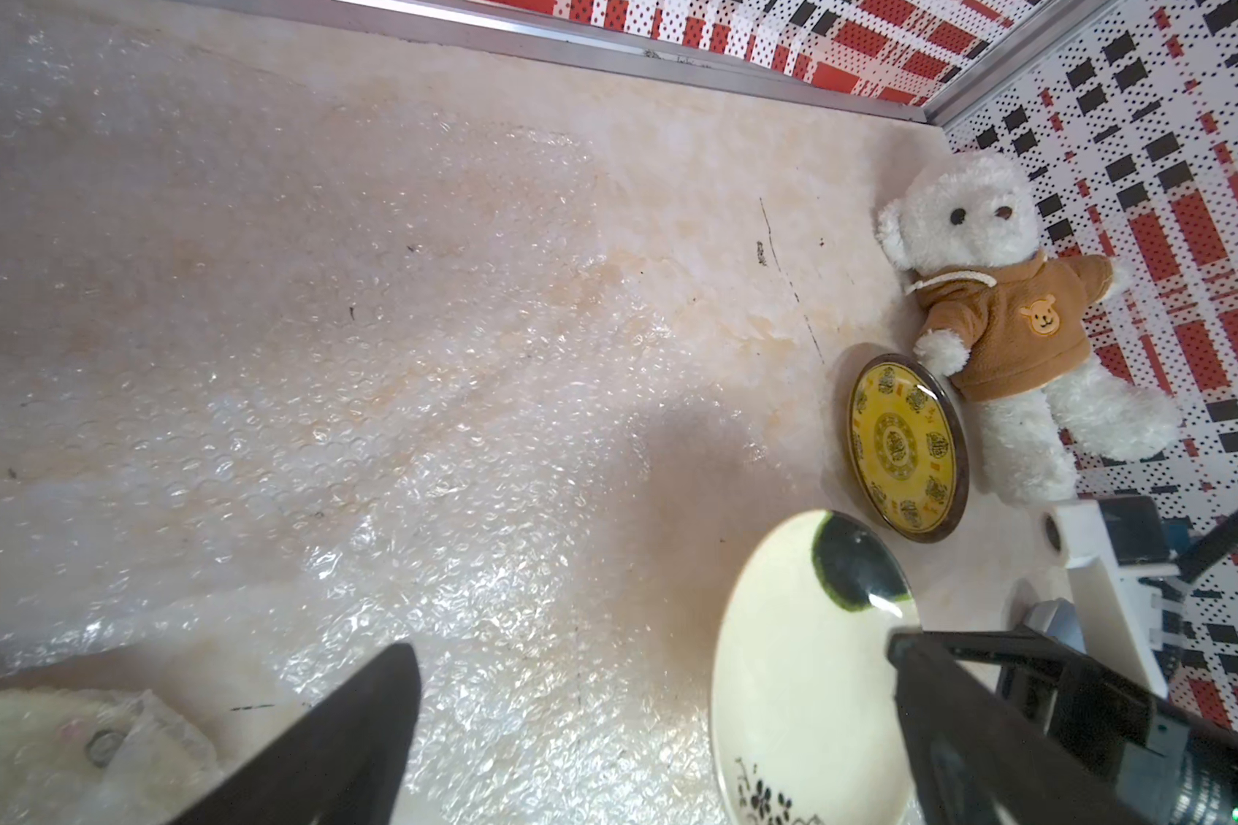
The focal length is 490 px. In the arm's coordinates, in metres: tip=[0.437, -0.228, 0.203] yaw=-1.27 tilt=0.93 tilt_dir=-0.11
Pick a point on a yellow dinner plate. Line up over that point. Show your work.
Yellow dinner plate: at (906, 443)
Where the gripper would land: (485, 620)
Gap right in the image ≈ 0.345 m
Gap up in the image ≈ 0.126 m
Image right, in the arm's axes = (cos(yaw), sin(yaw)) = (cos(-1.27), sin(-1.27)) = (0.296, -0.955)
Image up, in the arm's axes = (-sin(yaw), cos(yaw)) = (0.955, 0.296)
Move = gap right · image right + gap up · image up = 0.345 · (0.296, -0.955) + 0.126 · (0.955, 0.296) = (0.222, -0.292) m
New position = tip + move = (0.437, -0.228) + (0.222, -0.292) = (0.659, -0.520) m
Length of the move = √(0.222² + (-0.292)²) = 0.367 m
Already lined up (within 0.02 m)? 0.367 ≥ 0.02, so no
